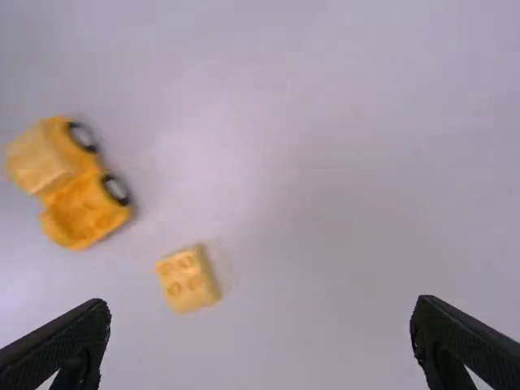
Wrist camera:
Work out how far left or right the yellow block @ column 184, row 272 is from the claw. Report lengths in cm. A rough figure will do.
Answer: 6 to the left
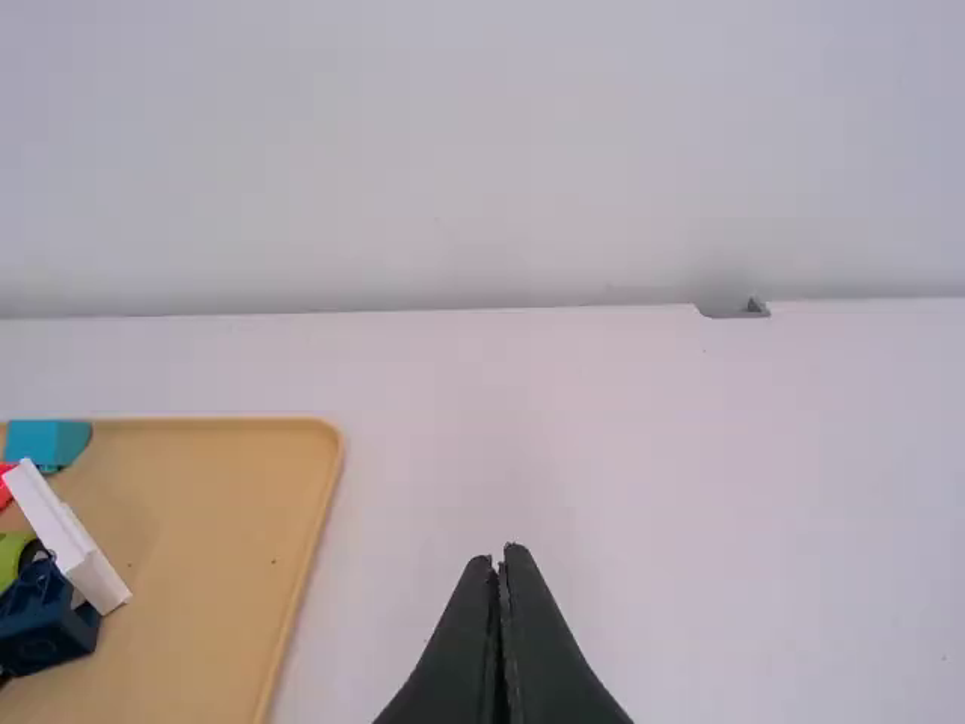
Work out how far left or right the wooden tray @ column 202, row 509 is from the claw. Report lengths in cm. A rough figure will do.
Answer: 18 to the left
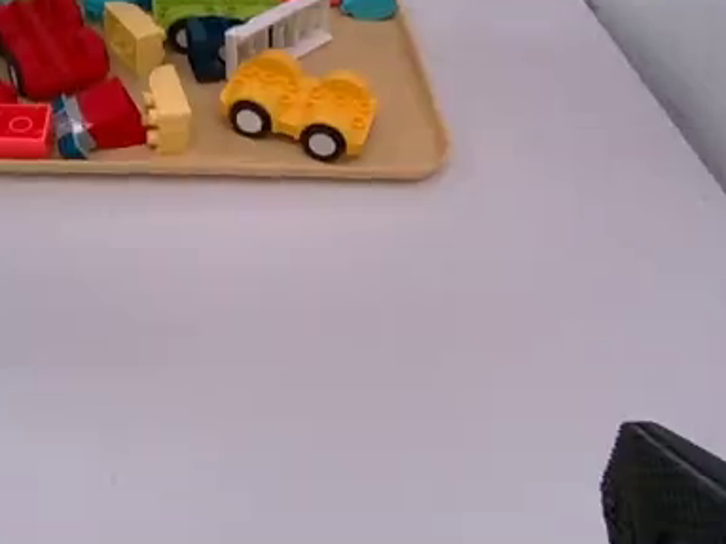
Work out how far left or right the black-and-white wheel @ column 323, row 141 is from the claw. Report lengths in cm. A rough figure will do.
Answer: 4 to the right
